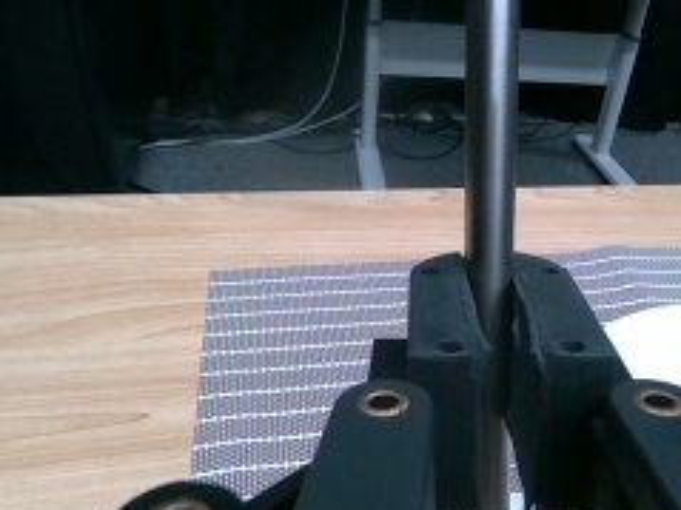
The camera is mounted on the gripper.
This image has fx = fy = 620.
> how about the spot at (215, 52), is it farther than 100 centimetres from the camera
Yep.
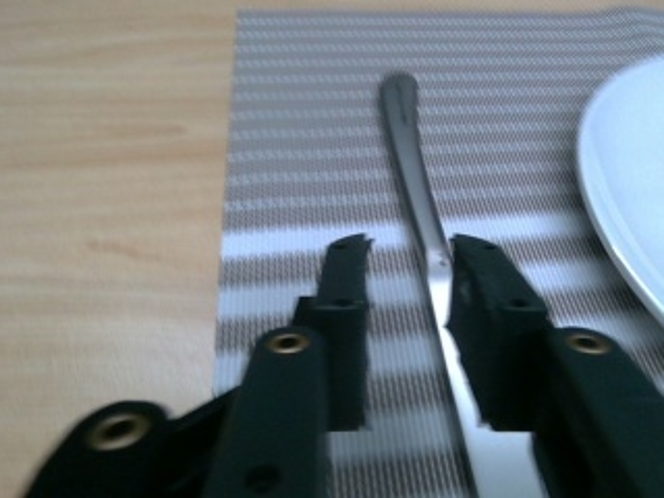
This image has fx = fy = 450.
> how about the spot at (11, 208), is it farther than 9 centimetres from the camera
Yep.
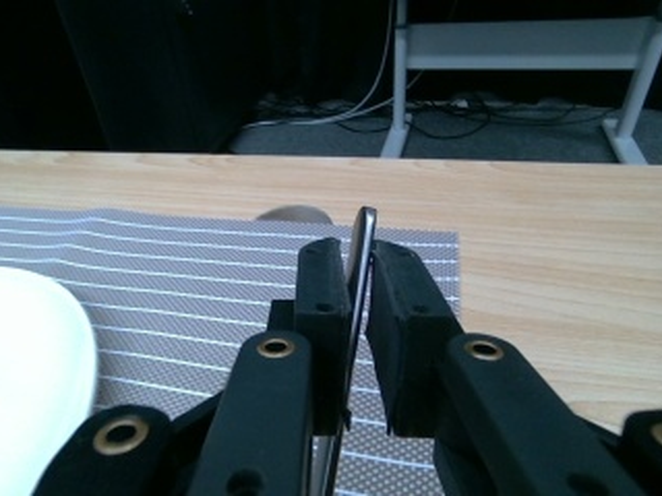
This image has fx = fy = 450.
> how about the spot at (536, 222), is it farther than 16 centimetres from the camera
Yep.
